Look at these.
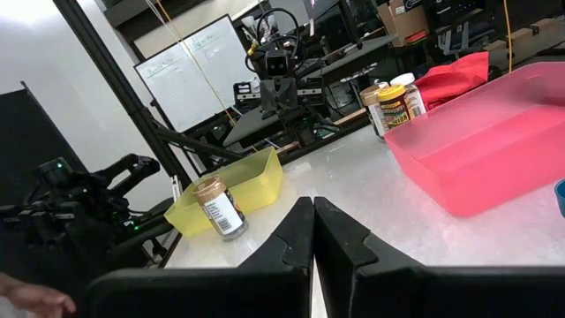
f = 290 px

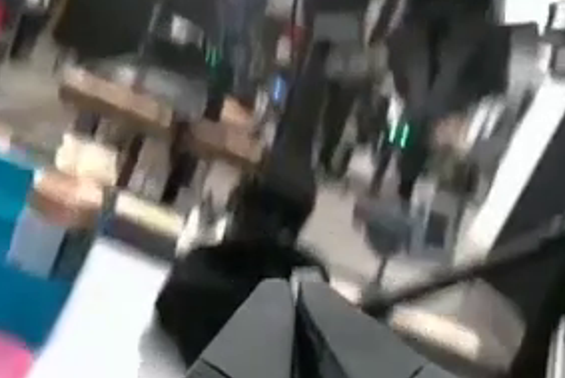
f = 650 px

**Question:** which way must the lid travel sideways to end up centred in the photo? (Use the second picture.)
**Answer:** Right

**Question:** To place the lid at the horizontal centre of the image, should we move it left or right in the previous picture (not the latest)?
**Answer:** Left

